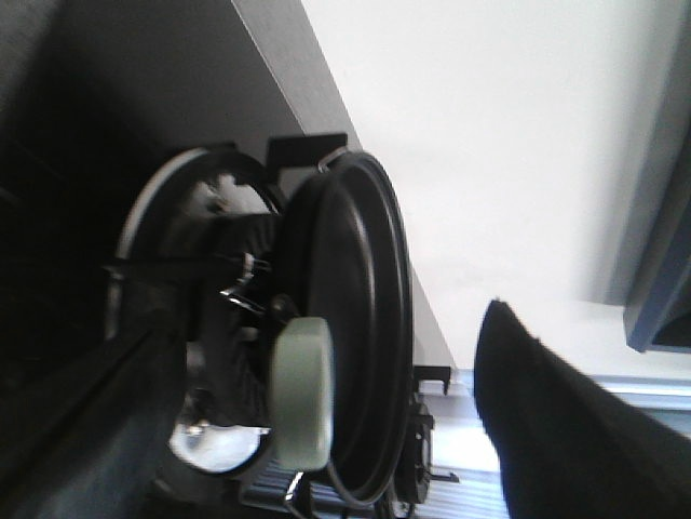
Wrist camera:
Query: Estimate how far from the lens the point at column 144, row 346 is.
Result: 3.6 in
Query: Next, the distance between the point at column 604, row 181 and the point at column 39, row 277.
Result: 21.0 in
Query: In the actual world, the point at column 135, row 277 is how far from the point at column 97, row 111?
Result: 2.7 in
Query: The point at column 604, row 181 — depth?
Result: 22.0 in
